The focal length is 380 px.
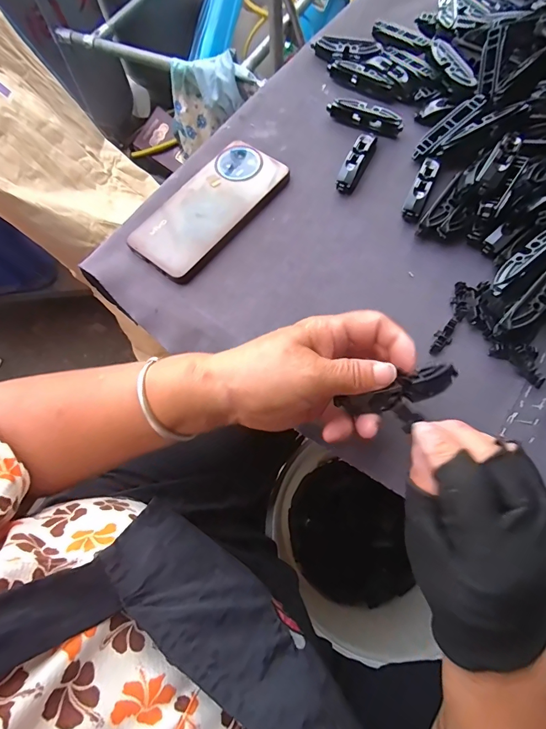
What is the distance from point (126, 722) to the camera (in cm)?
16.9

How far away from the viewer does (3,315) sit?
3.333 feet

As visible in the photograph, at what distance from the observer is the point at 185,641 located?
0.657 feet

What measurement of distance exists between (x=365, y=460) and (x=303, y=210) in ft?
0.811

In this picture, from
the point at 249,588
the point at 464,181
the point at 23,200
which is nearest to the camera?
the point at 249,588

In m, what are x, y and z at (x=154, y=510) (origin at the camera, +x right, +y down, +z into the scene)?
(-0.082, 0.101, 0.262)

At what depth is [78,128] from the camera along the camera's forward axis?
81.1cm

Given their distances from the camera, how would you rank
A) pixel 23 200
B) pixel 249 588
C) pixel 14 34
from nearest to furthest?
pixel 249 588 < pixel 23 200 < pixel 14 34

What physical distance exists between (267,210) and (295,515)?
21.82 inches

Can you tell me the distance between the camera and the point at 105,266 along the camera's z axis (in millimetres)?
365

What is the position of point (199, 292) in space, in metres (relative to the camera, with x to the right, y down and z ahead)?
(-0.068, -0.066, 0.350)

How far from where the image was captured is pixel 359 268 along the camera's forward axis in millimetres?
352

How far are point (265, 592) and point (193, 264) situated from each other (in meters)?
0.275

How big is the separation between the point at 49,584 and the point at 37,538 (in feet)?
0.170

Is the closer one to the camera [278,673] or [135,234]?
[278,673]

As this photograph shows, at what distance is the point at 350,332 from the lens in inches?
9.54

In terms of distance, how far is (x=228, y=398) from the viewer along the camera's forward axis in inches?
9.02

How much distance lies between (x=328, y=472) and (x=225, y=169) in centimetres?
55.4

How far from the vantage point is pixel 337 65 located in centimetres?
42.6

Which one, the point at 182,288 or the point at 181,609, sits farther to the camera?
the point at 182,288

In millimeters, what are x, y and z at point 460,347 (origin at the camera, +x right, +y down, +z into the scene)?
(157, -14, 318)

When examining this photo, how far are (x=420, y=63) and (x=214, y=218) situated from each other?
11.26 inches
